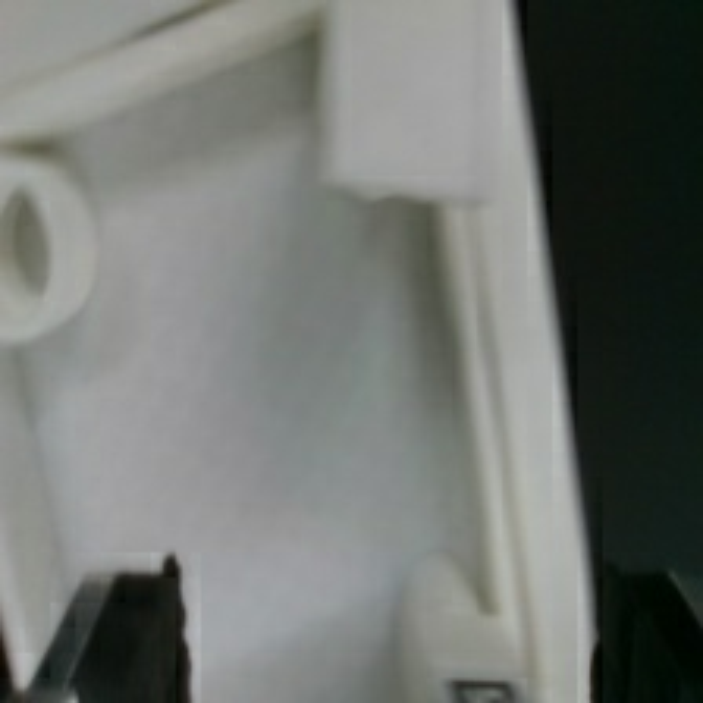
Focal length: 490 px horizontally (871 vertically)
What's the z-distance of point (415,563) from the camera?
approximately 0.195 m
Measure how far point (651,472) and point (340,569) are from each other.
approximately 0.126 m
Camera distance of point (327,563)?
approximately 0.193 m
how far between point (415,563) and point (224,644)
approximately 0.077 m
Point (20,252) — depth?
approximately 0.173 m
